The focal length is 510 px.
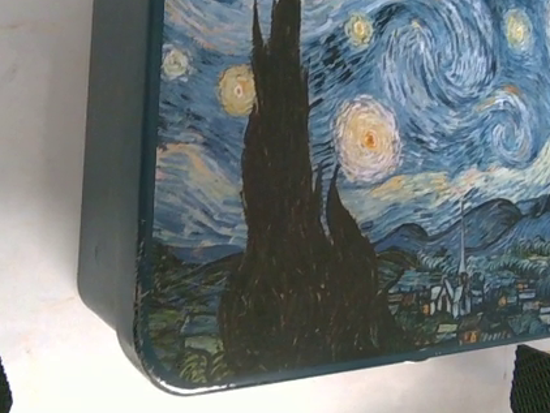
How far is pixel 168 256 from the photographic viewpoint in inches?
4.27

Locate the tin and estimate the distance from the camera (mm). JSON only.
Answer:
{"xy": [378, 137], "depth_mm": 139}

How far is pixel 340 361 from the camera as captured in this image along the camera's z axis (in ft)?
0.437

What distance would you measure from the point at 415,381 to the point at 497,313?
0.335 ft

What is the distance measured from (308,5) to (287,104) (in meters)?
0.026

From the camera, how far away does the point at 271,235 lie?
0.122m

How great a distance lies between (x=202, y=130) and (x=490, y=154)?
9.8cm

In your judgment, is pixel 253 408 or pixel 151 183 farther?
pixel 253 408

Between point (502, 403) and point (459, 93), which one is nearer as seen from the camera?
point (459, 93)

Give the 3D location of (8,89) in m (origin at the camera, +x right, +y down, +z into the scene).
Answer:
(-0.085, -0.037, 0.157)

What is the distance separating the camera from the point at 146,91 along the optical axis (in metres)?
0.106

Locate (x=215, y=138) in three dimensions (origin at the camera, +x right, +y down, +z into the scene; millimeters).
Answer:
(-13, -15, 113)

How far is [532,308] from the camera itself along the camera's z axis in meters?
0.178

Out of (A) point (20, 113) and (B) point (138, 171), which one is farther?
(A) point (20, 113)

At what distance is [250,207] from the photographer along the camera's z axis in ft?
0.389

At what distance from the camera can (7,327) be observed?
0.520ft

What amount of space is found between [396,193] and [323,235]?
0.027 meters

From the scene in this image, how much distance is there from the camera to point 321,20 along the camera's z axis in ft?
0.418
